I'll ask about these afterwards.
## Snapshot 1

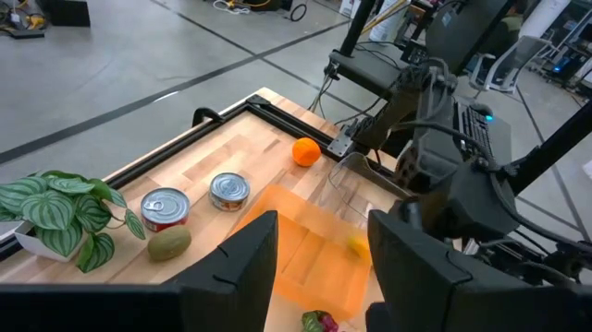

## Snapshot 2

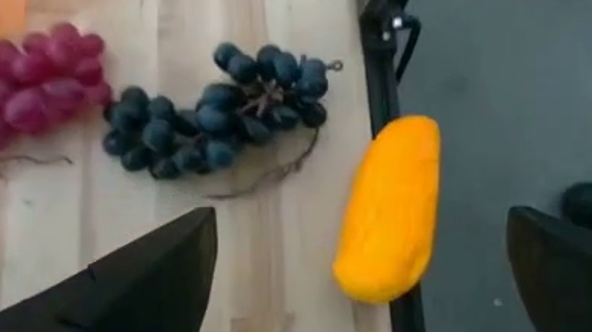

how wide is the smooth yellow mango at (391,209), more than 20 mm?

yes

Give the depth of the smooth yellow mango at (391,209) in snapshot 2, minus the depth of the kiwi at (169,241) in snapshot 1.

-228 mm

